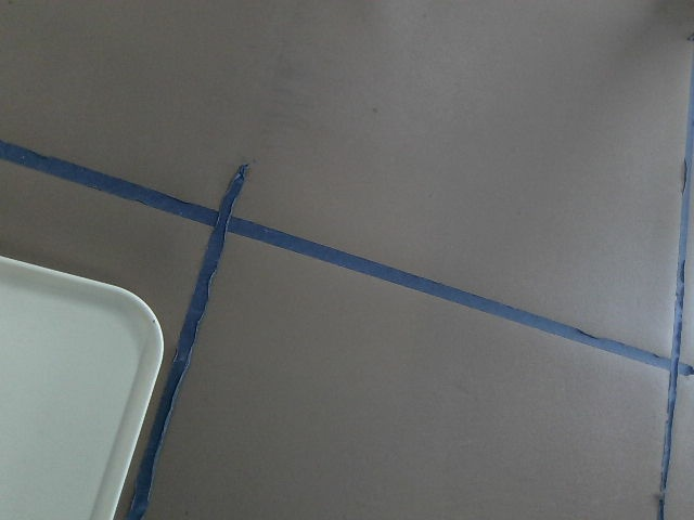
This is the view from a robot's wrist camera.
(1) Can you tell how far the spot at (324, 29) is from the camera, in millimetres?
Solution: 349 mm
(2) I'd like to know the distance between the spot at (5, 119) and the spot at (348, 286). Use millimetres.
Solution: 215 mm
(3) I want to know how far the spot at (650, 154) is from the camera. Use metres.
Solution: 0.461 m
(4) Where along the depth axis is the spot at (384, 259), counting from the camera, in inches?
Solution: 13.6 in
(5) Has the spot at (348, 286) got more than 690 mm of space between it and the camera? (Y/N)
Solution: N
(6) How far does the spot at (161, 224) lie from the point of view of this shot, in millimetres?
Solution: 293 mm
